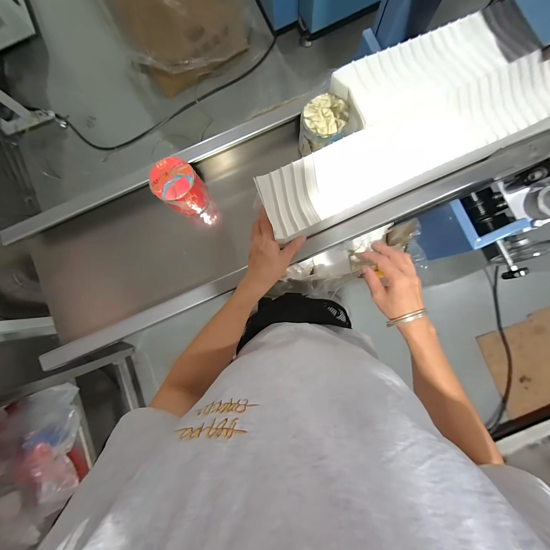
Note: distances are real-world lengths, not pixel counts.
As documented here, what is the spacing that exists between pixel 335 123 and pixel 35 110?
2.02 meters

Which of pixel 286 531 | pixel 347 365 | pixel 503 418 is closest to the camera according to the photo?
pixel 286 531

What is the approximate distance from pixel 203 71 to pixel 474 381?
2330mm

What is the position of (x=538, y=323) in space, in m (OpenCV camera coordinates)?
(1.406, 0.259, 1.247)

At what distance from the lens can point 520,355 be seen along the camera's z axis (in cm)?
122.8

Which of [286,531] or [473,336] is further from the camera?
[473,336]

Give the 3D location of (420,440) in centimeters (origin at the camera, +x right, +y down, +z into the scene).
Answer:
(11.0, 12.6, 17.7)

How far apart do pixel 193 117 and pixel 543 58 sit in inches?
62.08

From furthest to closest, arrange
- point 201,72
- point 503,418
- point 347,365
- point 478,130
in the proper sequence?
point 201,72
point 503,418
point 478,130
point 347,365

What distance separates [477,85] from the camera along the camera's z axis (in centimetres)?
38.7

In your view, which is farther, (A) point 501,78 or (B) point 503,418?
(B) point 503,418

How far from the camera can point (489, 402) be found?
121.4cm

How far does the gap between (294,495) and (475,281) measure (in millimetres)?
1587

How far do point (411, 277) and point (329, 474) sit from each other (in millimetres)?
296

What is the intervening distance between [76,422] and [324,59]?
2197 millimetres

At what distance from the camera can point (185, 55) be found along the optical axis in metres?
1.15

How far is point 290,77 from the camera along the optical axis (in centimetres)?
143.9

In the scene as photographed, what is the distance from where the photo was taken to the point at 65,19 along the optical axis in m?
1.40

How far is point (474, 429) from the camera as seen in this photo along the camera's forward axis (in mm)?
311

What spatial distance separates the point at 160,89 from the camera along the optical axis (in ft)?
4.94

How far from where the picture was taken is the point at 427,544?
0.13 metres

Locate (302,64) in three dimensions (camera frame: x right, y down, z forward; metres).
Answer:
(0.164, -1.268, 1.406)

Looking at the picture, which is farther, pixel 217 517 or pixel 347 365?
pixel 347 365
